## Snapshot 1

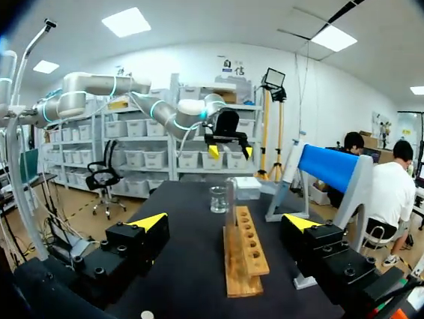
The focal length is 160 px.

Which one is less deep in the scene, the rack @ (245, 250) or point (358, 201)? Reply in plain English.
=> That would be point (358, 201).
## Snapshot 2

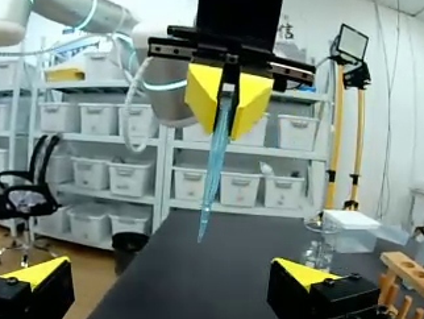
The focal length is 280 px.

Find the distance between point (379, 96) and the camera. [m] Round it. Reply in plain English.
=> The camera is 2.3 metres from point (379, 96).
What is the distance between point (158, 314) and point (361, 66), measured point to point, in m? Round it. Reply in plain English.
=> Looks like 2.1 metres.
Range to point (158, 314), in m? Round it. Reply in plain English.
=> Around 0.3 metres.
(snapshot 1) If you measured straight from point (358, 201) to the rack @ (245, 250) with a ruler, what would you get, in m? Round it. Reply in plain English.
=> Looks like 0.2 metres.
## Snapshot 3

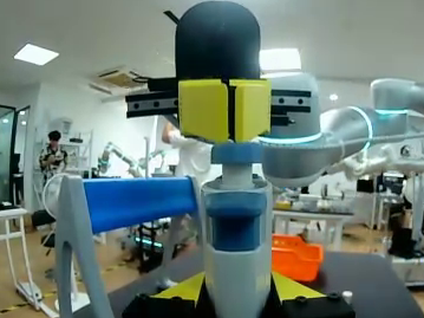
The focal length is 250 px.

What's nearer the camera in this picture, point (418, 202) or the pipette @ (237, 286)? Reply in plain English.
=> The pipette @ (237, 286) is nearer the lens.
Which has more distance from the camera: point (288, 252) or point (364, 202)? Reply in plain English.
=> Point (364, 202) is the more distant one.
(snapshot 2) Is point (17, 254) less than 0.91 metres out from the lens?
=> No.
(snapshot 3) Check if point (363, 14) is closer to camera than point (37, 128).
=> Yes.
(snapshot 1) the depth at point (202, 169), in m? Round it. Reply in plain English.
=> Depth: 2.0 metres.
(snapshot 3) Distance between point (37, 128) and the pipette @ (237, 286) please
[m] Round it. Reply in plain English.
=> I'd say 5.0 metres.
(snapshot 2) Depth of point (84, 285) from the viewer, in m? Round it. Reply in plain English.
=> I'd estimate 1.5 metres.
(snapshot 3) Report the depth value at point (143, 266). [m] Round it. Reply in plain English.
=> Close to 2.3 metres.
